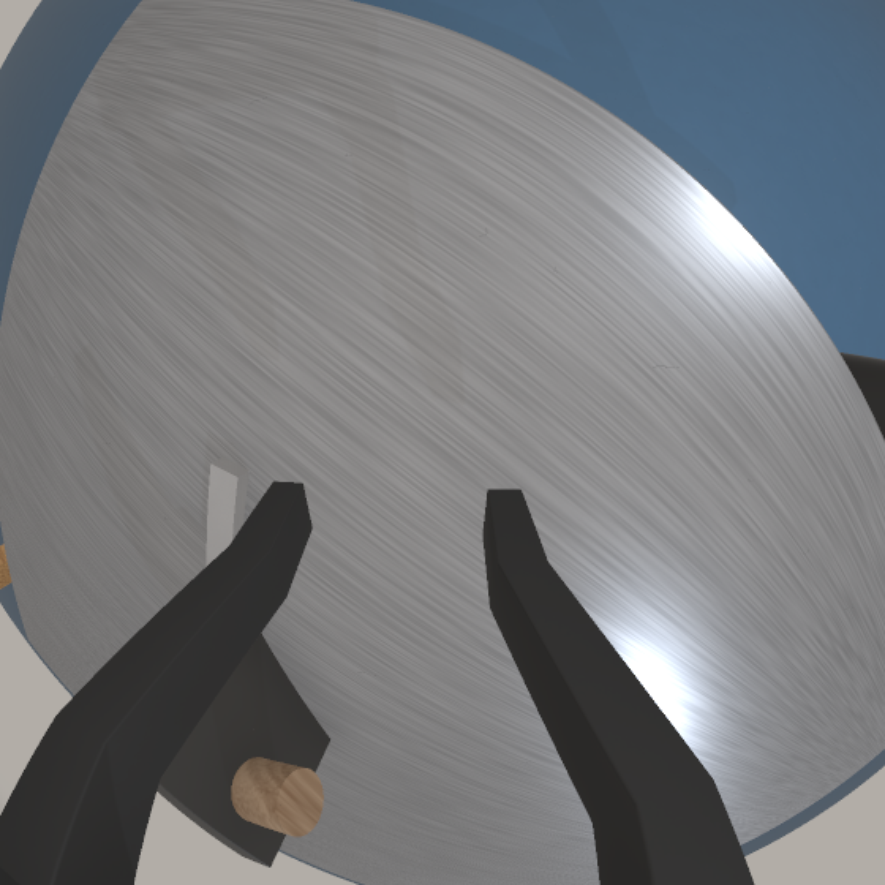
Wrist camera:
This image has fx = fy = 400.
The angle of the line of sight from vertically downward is 18 deg.
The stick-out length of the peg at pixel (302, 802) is 28 mm.
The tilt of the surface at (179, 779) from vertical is 0 deg.
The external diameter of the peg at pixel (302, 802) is 38 mm.
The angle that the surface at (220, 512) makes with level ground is 0 deg.
